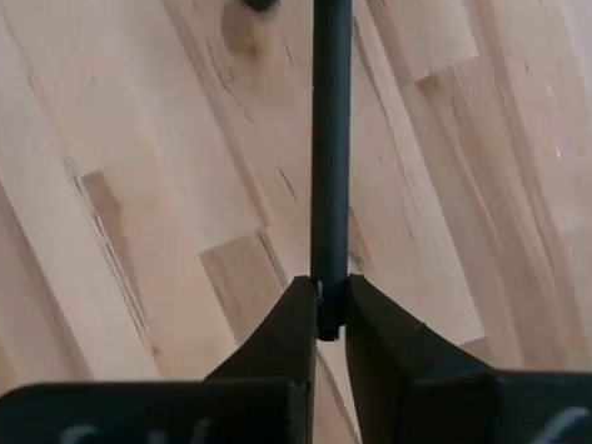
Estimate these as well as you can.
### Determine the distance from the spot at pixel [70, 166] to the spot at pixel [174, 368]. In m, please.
0.122 m

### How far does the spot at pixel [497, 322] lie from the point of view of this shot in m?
0.223 m

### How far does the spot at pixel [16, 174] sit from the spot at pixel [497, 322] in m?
0.269 m

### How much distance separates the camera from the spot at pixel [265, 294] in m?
0.219 m

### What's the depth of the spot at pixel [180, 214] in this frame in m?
0.212 m

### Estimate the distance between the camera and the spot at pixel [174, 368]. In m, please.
0.226 m

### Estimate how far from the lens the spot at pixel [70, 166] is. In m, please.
0.208 m

